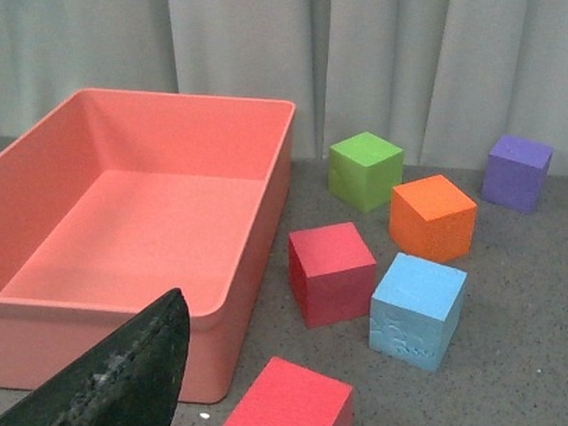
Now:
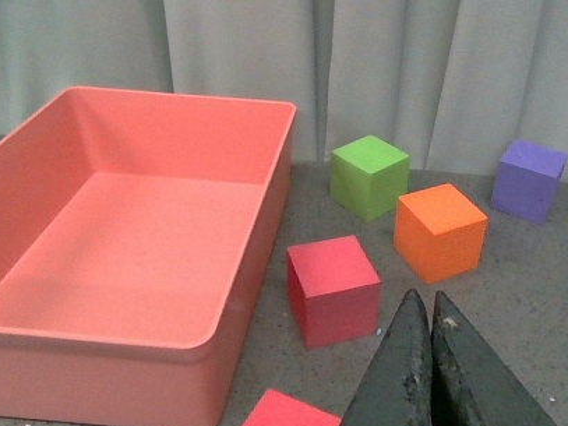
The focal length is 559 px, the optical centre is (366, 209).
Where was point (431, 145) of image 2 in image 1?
[425, 141]
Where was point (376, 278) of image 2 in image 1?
[373, 260]
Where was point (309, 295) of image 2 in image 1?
[310, 275]
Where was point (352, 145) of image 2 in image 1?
[349, 141]
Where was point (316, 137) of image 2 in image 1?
[314, 135]
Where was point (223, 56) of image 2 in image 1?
[226, 58]
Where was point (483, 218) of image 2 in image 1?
[473, 205]
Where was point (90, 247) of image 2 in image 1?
[102, 239]
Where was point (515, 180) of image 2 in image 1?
[504, 172]
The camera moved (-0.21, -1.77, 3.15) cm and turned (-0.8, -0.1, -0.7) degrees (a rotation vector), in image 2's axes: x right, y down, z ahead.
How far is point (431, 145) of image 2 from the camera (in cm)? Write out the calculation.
Same point in image 1: (425, 141)
Lens distortion: small
Without the rotation = (425, 141) rotated by (0.8, 0.1, 0.7) degrees = (427, 134)
Parallax in y = 134 − 145 = -11 px
Pixels from centre = 134 − 209 = -75 px
Depth = (focal length × move down − pixels from centre × move ahead) ÷ parallax = (559 × (-1.77) − (-75) × 3.15) ÷ (-11) = (-989.43 − (-236.25)) ÷ (-11) = -753.18 ÷ (-11) = 68.5 cm
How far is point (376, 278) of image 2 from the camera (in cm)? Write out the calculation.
Same point in image 1: (373, 260)
Lens distortion: small
Without the rotation = (373, 260) rotated by (0.8, 0.1, 0.7) degrees = (373, 252)
Parallax in y = 252 − 278 = -26 px
Pixels from centre = 252 − 209 = 43 px
Depth = (focal length × move down − pixels from centre × move ahead) ÷ parallax = (559 × (-1.77) − 43 × 3.15) ÷ (-26) = (-989.43 − 135.45) ÷ (-26) = -1124.88 ÷ (-26) = 43.3 cm
